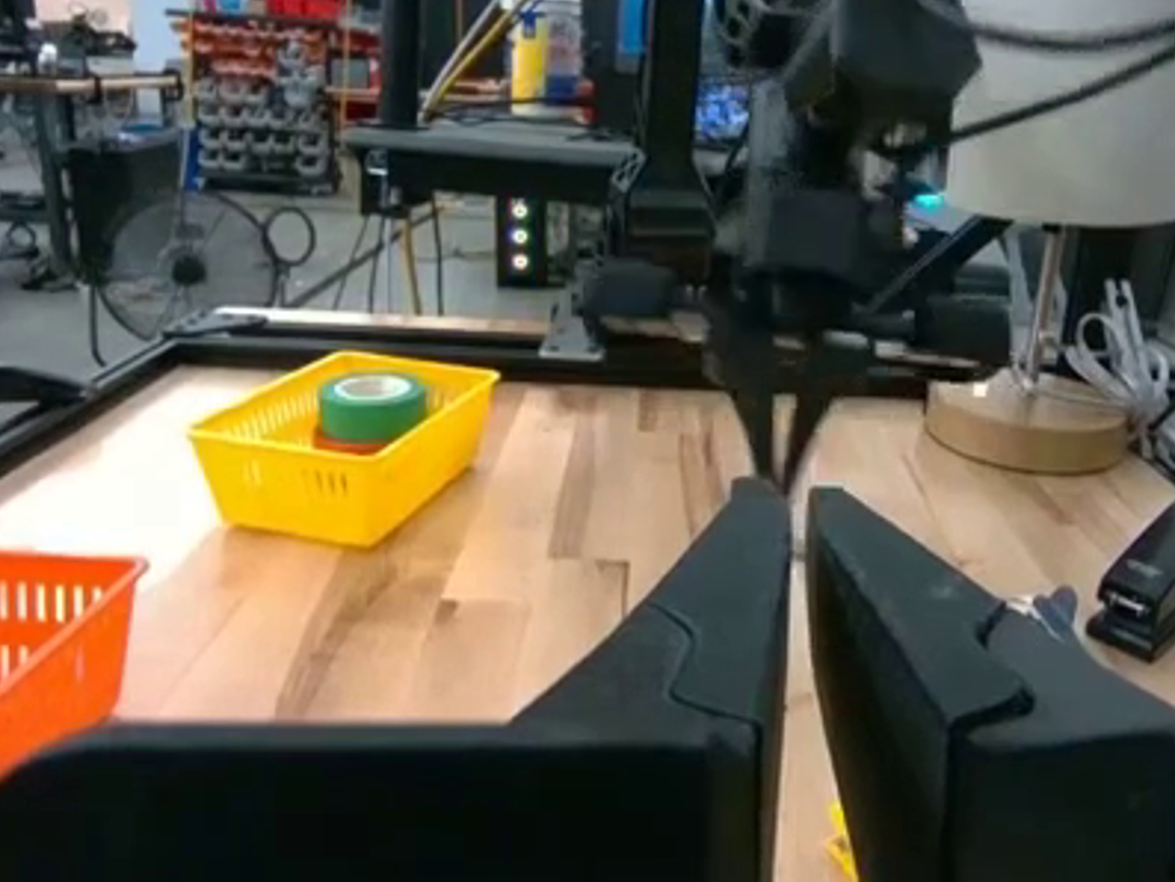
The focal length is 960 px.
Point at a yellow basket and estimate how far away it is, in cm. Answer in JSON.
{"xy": [291, 486], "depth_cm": 47.1}
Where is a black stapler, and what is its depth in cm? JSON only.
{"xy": [1164, 587], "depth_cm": 42.4}
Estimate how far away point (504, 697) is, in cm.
37.7
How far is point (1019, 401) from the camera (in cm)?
63.9
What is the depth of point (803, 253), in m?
0.364
